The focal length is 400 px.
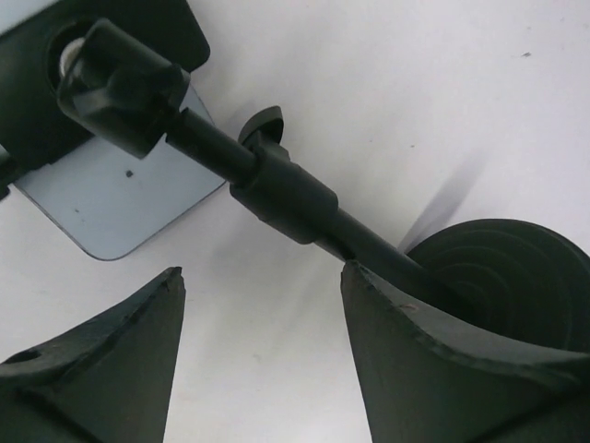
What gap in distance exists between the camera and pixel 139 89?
0.099m

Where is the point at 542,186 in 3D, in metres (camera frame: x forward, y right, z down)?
(0.277, 0.160, -0.023)

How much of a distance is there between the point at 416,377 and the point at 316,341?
0.523 ft

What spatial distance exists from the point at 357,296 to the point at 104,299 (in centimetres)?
11.1

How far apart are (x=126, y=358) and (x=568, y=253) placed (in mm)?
180

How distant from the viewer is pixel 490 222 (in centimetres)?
20.3

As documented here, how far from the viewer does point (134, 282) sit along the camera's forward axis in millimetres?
166

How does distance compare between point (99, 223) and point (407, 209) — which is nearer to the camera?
point (99, 223)

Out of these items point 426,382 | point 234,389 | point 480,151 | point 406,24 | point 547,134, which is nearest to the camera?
point 426,382

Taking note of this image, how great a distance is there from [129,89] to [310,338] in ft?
0.555

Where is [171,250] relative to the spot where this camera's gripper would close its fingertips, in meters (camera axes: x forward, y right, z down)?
(0.021, -0.037, -0.006)

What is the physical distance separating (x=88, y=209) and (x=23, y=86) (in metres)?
0.050

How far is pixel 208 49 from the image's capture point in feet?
0.472

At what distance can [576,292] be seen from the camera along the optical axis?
0.170m

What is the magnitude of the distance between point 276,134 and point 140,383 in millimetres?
101

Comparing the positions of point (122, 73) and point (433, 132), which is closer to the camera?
point (122, 73)

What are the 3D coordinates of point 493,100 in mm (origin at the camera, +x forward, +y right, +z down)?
(229, 107, -67)

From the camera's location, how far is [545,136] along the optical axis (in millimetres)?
260

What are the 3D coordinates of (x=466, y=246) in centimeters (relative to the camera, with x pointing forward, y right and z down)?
(20.3, 8.2, 1.2)

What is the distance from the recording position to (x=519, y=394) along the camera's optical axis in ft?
0.161

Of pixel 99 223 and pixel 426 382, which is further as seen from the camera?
pixel 99 223

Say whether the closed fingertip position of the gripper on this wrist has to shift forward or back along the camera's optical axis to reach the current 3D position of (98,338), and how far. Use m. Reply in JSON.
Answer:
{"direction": "back", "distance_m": 0.071}

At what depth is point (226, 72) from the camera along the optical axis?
0.511 feet

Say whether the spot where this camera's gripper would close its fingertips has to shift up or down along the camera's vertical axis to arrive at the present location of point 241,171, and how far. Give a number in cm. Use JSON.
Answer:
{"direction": "up", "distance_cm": 3.4}

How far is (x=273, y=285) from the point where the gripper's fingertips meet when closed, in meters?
0.055

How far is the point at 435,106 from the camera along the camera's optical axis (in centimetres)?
21.1

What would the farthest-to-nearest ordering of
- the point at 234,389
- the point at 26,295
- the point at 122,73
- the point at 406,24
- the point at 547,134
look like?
the point at 547,134
the point at 234,389
the point at 406,24
the point at 26,295
the point at 122,73
